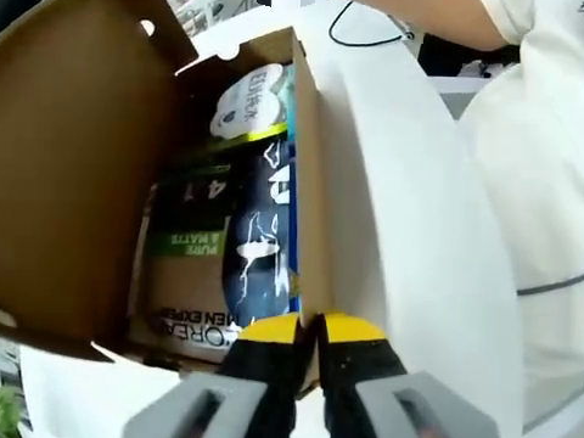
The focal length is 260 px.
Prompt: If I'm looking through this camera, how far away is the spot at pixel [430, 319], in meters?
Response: Around 0.151 meters.

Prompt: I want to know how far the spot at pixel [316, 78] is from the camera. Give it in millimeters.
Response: Around 296 millimeters.

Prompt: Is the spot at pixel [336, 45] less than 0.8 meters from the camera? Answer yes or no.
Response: Yes.

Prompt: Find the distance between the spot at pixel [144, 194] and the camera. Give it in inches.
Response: Around 7.8 inches.

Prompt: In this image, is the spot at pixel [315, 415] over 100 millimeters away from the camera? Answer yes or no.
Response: Yes.

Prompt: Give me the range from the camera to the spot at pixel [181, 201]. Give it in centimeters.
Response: Around 18.5 centimeters.

